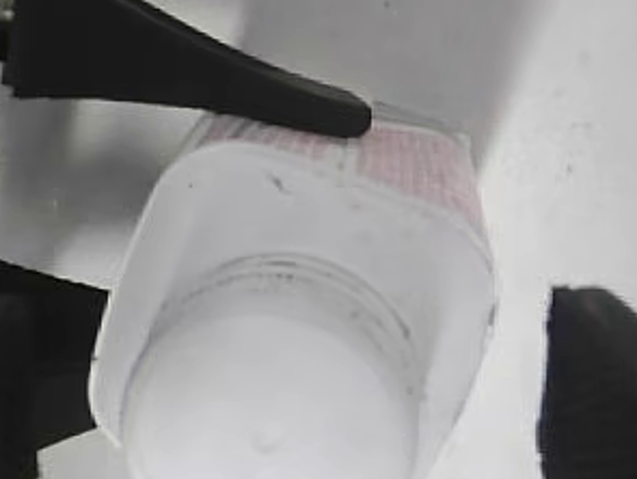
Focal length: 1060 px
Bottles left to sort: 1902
Query: What's the z-distance of the cap at (277,413) from the camera?
Result: 136 mm
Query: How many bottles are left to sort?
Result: There are 1902 bottles left to sort.
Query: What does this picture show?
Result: A white bottle-like container with a round white cap and a pinkish label is seen close up on a pale surface, with black gripper fingers around it.
Query: Checking: how far is point (435,31) from the cap at (277,413)?
Result: 130 mm
Query: the depth at point (232,186)?
Result: 156 mm
